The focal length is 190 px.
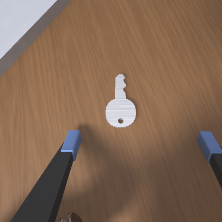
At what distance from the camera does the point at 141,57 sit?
0.523 feet

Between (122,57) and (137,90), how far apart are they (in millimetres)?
33

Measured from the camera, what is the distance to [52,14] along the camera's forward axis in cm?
17.2

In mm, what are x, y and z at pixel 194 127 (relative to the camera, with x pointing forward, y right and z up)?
(137, 62, -12)

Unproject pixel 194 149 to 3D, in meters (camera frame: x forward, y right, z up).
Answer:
(0.132, 0.059, -0.028)

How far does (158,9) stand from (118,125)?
11.9 centimetres

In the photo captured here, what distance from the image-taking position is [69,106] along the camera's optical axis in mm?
148

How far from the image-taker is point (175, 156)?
13.1cm

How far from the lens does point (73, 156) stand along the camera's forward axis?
119mm

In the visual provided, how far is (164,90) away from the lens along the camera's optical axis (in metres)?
0.148

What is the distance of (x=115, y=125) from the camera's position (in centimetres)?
13.8

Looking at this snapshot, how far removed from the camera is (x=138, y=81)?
0.152 m

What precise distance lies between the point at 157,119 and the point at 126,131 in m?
0.025

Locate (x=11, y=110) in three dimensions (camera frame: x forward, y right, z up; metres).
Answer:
(0.149, -0.075, 0.001)

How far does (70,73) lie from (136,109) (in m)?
0.061

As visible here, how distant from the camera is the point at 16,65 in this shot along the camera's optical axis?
16.2 cm
